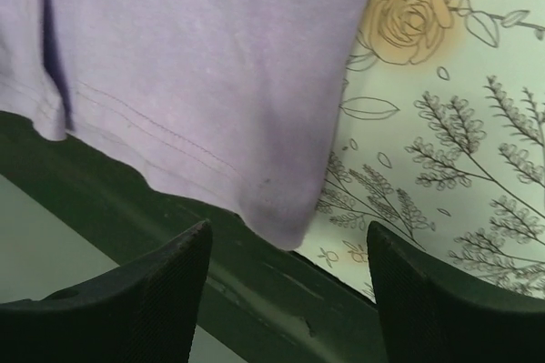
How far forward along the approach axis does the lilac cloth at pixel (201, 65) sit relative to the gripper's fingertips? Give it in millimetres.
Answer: 56 millimetres
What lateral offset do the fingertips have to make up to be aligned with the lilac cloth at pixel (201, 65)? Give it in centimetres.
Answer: Left by 3.8 centimetres
